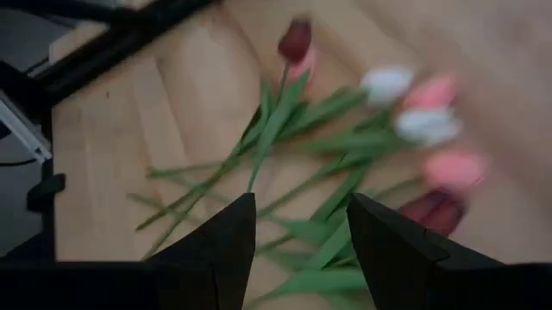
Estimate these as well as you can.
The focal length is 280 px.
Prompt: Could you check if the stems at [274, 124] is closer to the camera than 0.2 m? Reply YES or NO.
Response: NO

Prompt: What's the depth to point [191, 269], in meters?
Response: 0.047 m

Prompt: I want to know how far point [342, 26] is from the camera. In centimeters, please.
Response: 33.3 cm

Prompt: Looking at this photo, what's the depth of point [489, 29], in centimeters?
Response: 27.6 cm

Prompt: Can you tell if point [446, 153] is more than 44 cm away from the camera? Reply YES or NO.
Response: NO

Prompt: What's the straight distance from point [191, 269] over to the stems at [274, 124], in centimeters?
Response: 23.8 cm

